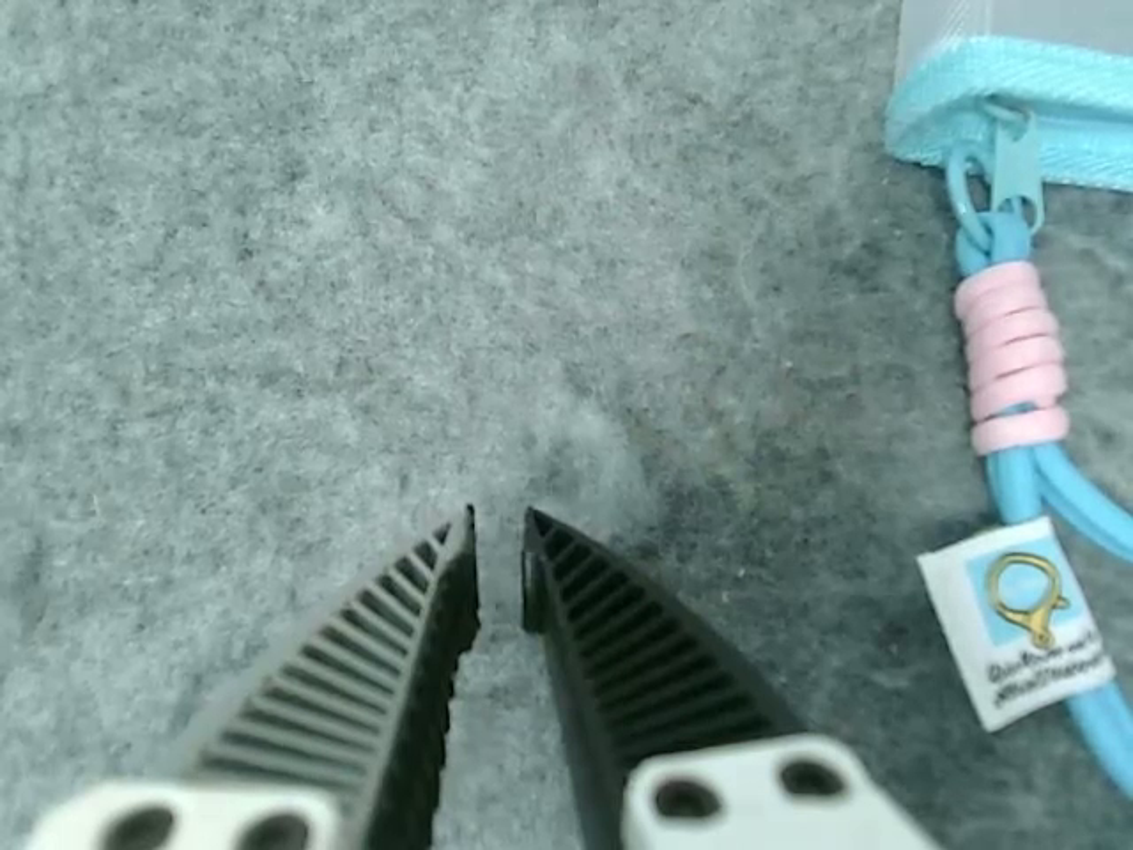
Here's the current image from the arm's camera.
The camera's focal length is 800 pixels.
[request] Taking x to grow rightward, would the offset dx = x_centre - x_object for the pink coil be positive or negative?
[reply] negative
[request] The pink coil would fall on which page of a book spread, left or right, if the image is printed as-is?
[reply] right
